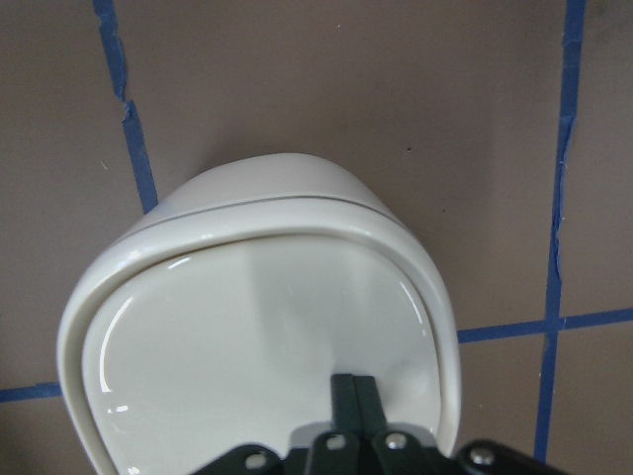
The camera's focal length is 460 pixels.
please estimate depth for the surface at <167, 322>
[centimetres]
around 13.8 cm
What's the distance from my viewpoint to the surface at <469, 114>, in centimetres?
around 25.3 cm
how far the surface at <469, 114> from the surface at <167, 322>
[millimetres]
around 196 mm
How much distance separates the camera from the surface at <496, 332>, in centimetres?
around 30.2 cm
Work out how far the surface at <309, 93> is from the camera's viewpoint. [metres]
around 0.245 m
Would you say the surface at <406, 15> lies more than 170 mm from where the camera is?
yes
